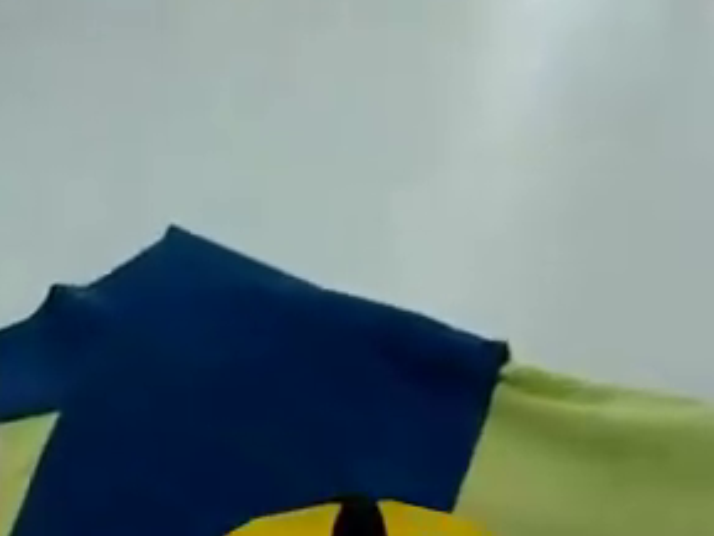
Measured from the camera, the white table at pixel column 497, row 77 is 327 mm away.
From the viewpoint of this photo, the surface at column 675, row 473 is 143 mm away.
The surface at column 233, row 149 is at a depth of 270 mm.
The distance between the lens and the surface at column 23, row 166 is 272 mm.
